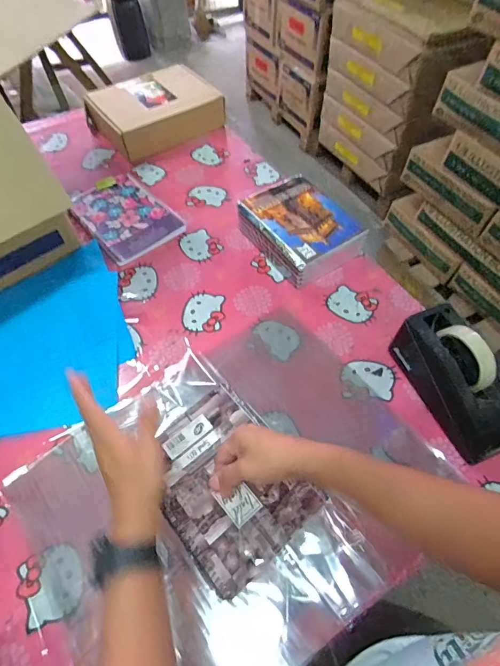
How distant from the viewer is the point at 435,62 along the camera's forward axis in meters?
1.344

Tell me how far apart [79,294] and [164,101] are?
0.536 metres

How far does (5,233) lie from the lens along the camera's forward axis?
1.829 feet

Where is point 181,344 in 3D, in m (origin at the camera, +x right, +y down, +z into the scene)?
(-0.111, 0.019, 0.629)

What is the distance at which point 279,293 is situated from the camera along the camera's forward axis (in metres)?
0.688

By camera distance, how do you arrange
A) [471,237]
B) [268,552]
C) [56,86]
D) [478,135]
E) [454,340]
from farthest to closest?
[56,86]
[471,237]
[478,135]
[454,340]
[268,552]

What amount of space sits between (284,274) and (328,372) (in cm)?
20.4

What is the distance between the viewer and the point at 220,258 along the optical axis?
2.429 feet

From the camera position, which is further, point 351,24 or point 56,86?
point 56,86

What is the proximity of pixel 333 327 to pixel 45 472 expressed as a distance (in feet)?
1.568

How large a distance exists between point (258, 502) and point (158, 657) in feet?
0.600

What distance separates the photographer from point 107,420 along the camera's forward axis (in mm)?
369

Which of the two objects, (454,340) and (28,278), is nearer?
(454,340)

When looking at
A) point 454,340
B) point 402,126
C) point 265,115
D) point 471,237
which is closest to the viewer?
point 454,340

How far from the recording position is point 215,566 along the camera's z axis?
416 millimetres

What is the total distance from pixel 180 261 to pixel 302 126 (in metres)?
1.896

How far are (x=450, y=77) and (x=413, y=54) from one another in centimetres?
24.9

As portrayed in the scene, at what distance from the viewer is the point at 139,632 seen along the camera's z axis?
29.4cm

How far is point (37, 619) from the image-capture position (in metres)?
0.439

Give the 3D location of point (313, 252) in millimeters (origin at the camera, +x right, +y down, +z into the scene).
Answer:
(108, -138, 658)

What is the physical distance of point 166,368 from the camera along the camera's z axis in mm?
607

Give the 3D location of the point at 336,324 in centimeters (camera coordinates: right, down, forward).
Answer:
(14.6, -1.4, 65.4)

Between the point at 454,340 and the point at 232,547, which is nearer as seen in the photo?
the point at 232,547
